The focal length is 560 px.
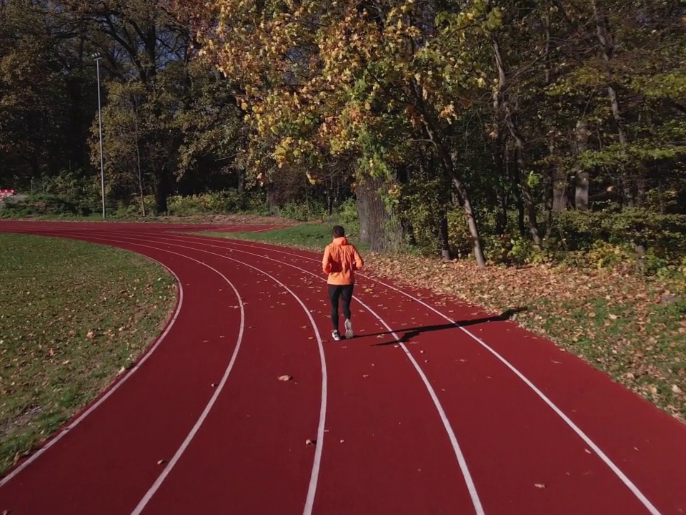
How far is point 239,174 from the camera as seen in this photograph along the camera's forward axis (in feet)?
141

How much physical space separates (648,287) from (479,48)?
24.4 ft

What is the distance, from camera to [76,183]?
47275 mm

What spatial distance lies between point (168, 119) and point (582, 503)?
3985 centimetres

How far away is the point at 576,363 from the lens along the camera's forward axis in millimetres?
7507

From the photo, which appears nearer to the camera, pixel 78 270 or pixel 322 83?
pixel 322 83

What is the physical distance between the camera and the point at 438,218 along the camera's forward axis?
1655cm

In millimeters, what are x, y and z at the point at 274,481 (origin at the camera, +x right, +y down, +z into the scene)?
(-554, 1823, 4588)

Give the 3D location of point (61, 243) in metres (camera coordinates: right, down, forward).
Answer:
(-12.59, -0.62, 25.49)

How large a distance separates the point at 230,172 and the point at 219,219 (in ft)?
30.8

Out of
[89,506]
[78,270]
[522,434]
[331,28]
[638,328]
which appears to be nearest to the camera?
[89,506]

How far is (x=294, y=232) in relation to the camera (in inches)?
1049

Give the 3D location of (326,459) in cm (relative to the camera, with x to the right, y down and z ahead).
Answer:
(-15, 177, 494)

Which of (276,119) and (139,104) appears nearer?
(276,119)

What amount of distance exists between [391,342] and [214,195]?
36.7 metres

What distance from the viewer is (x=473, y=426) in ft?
18.3

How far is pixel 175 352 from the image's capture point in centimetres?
847

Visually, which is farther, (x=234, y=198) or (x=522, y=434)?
(x=234, y=198)

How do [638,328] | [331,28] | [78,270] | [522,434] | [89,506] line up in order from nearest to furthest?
[89,506]
[522,434]
[638,328]
[331,28]
[78,270]

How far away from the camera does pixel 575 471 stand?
4.63 metres

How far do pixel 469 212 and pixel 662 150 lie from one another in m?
4.74

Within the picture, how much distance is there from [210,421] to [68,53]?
54.2m

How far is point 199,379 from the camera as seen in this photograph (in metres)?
7.21
